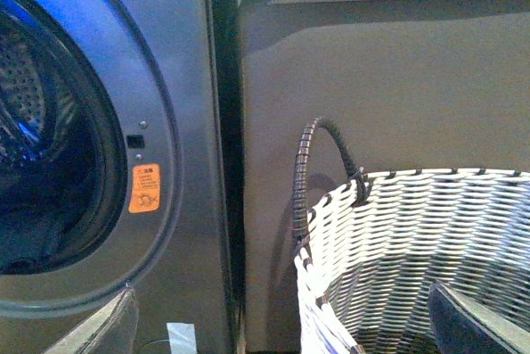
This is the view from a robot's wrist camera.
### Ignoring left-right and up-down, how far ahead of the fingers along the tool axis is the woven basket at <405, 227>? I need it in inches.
11.4 inches.

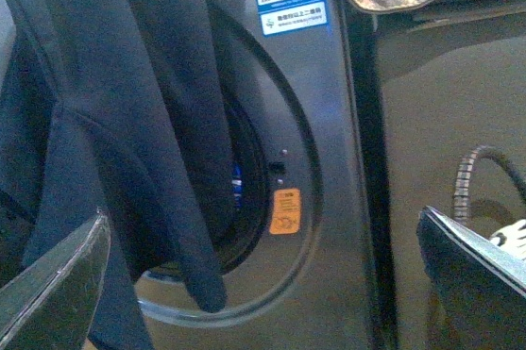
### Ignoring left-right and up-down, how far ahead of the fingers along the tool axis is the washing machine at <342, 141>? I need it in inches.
10.2 inches.

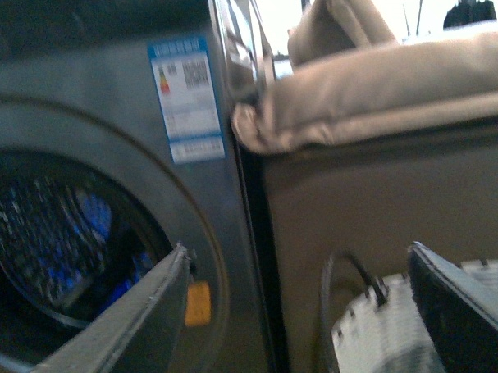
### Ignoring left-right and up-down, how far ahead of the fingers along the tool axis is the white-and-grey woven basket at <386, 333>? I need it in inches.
7.5 inches.

